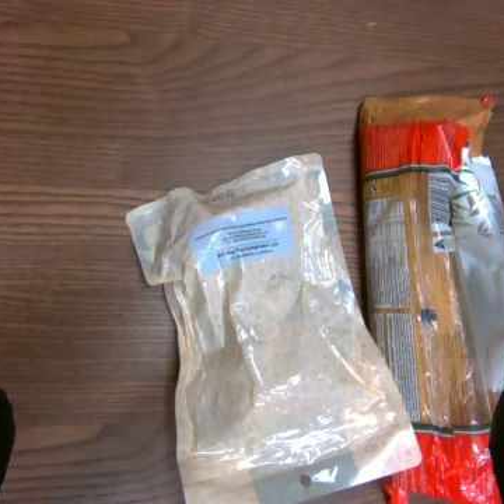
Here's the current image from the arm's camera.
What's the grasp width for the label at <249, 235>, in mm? 32 mm.
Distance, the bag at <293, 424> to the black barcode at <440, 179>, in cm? 19.2 cm.
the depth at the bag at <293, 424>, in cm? 29.7 cm.
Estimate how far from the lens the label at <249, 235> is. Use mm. 308 mm.
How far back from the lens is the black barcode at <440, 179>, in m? 0.310 m.
